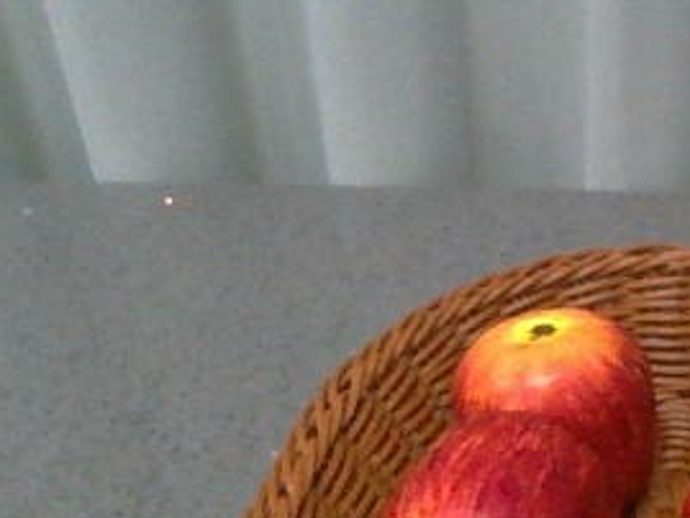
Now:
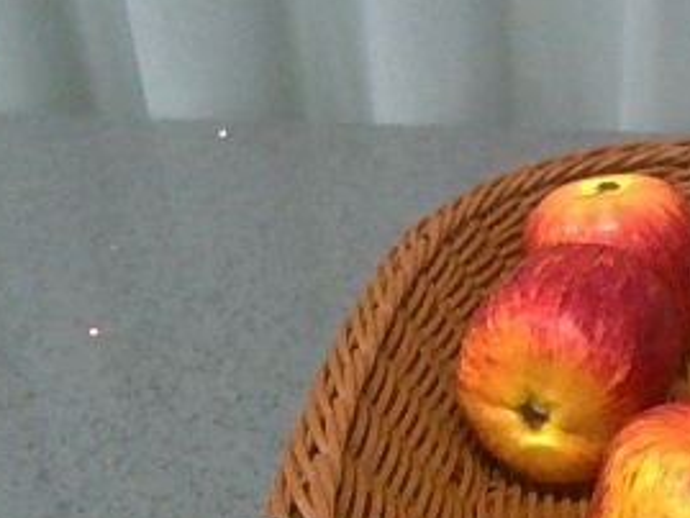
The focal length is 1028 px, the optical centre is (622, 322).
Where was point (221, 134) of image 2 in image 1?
[167, 202]
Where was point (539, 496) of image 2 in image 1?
out of view
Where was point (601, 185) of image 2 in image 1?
[535, 329]
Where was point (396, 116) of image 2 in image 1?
[352, 176]
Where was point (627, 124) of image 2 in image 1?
[593, 180]
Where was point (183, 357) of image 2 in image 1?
[102, 497]
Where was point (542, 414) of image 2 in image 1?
out of view
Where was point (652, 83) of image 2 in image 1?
[620, 139]
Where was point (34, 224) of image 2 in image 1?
out of view
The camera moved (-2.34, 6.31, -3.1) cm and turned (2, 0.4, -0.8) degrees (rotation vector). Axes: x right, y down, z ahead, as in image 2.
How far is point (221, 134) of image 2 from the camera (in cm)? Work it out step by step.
In image 1: (167, 202)
Lens distortion: small
Without the rotation = (167, 202) rotated by (-2, -0.4, 0.8) degrees = (162, 232)
Disparity in y = 232 − 134 = 98 px
Pixels from centre = 232 − 322 = -90 px
Depth = (focal length × move down − pixels from centre × move ahead) ÷ disparity = (1028 × 6.31 − (-90) × (-3.1)) ÷ 98 = (6486.68 − 279) ÷ 98 = 6207.68 ÷ 98 = 63.3 cm
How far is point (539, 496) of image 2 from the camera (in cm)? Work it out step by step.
In image 1: out of view, so can't triangulate
Estimated depth ≈ 32.9 cm
